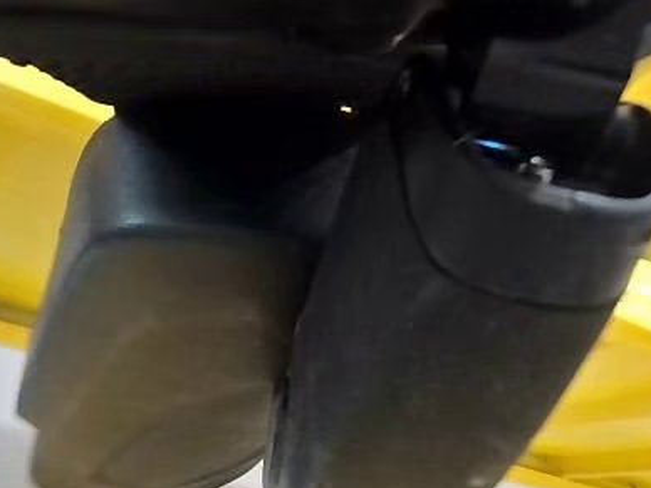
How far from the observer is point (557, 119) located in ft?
0.204

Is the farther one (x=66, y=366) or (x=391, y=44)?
(x=66, y=366)

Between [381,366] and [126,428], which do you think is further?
[126,428]

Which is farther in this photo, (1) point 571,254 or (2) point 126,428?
(2) point 126,428

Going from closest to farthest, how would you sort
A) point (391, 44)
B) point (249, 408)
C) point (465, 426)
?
point (391, 44) < point (465, 426) < point (249, 408)

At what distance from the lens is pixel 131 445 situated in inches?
4.35

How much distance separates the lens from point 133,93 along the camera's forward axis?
0.072 meters

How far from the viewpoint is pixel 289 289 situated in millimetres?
85

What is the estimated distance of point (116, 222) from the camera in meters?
0.073

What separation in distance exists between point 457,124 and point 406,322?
0.090 ft

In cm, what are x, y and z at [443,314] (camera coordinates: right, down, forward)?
(1.5, 0.9, 6.9)

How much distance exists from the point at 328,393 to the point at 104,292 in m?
0.040

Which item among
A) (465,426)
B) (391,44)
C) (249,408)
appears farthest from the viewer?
(249,408)

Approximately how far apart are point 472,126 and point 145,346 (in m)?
0.065

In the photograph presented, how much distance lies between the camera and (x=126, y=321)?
8.4 centimetres

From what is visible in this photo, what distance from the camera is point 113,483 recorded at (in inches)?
4.78

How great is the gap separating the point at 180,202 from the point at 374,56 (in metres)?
0.035

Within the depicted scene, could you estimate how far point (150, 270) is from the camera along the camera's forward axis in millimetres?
77

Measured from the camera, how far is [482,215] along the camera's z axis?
0.062 metres

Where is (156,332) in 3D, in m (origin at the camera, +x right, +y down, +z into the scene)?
(-0.030, 0.016, 0.087)

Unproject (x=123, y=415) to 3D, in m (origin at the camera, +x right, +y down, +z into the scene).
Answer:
(-0.042, 0.035, 0.102)

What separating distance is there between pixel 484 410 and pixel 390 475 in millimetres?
22

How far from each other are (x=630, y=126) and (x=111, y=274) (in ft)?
0.244
